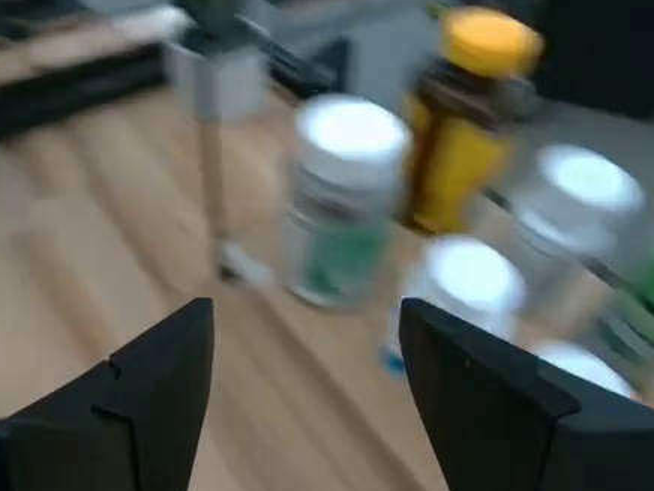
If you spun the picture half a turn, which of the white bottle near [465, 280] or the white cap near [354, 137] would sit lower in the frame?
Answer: the white cap
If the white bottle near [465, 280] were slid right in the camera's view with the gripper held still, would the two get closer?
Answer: no
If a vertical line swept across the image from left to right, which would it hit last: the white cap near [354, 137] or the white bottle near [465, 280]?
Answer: the white bottle
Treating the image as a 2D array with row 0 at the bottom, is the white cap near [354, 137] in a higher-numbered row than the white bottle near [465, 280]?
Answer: yes
